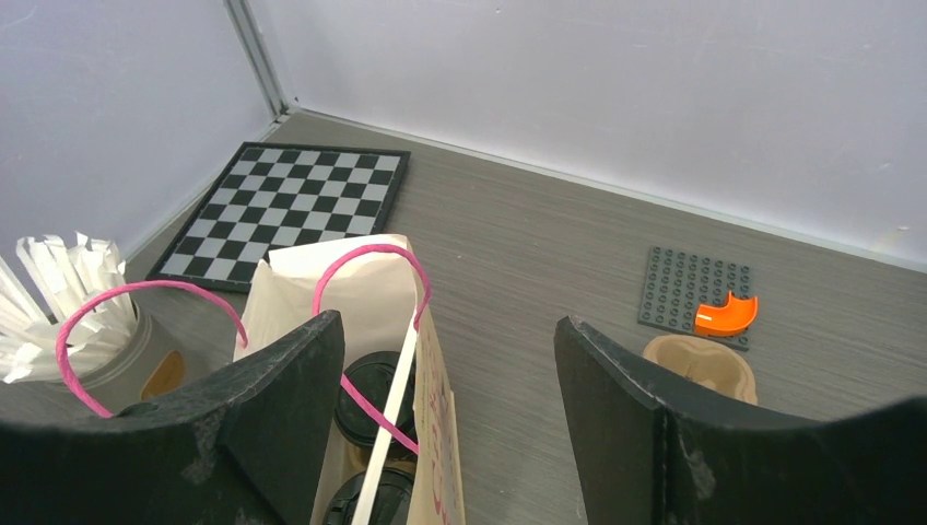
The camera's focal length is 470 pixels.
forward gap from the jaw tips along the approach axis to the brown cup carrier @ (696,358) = 159 millimeters
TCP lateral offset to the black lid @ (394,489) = left: 46 millimeters
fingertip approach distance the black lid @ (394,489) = 20 millimeters
